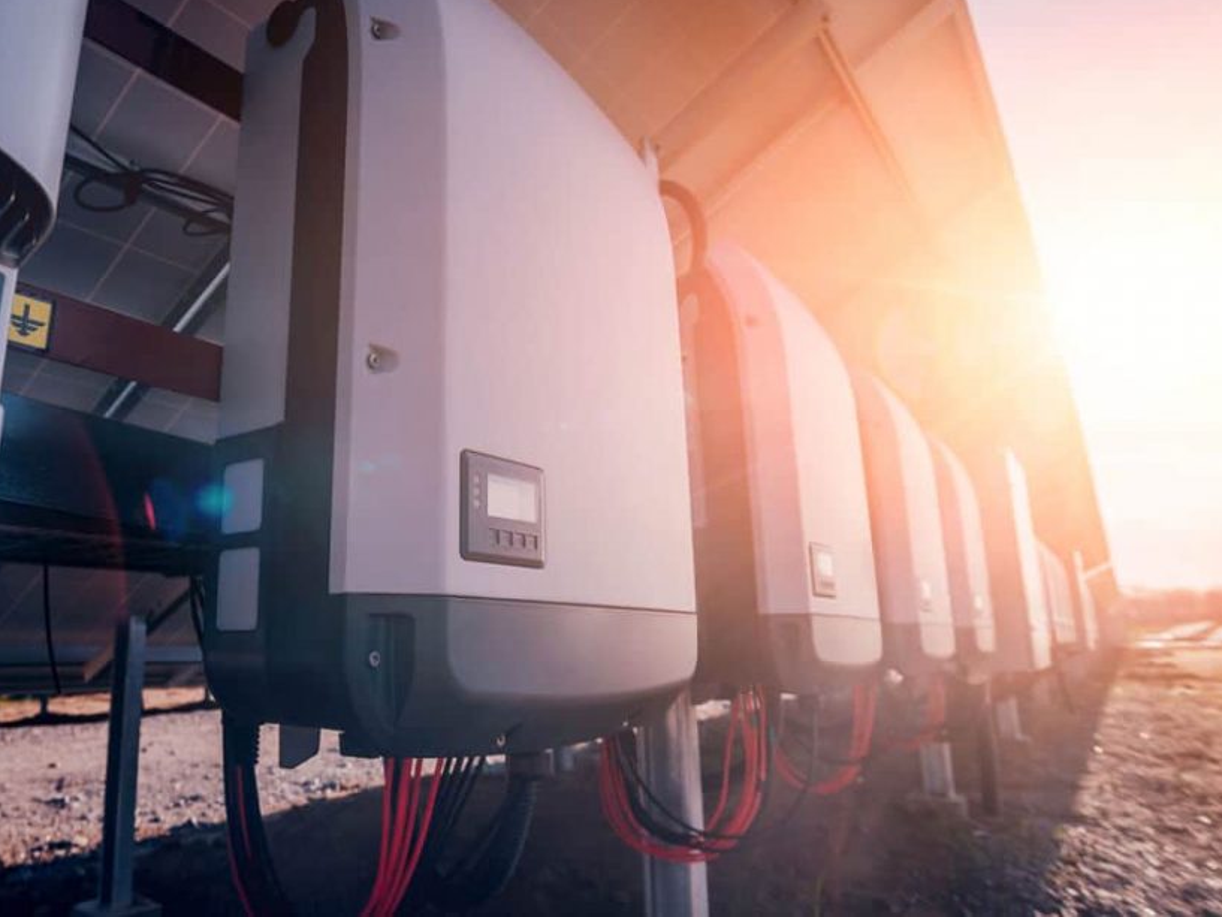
Estimate the camera's range to the white inverter housing near (444, 383). [inches] -> 31.2 in
Checking: how far is the metal support pole near (986, 750) from my camera right now (inches)? -> 104.8 in
From where the camera stands, is pixel (406, 258) or pixel (9, 207) closer? -> pixel (9, 207)
How long would a straight line from the metal support pole near (986, 750) to the white inverter housing near (444, 383) be (inches)? -> 98.7 in
